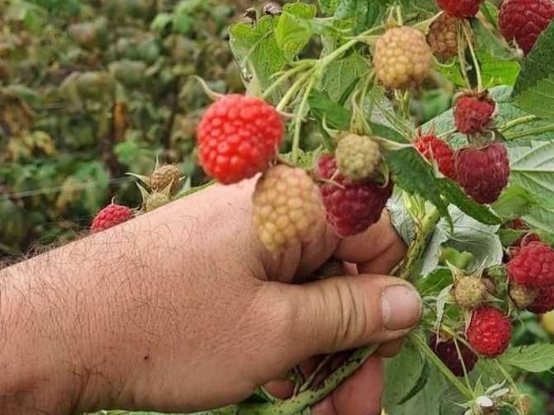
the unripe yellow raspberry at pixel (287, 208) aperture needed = 2 cm
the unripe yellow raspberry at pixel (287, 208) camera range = 39 cm
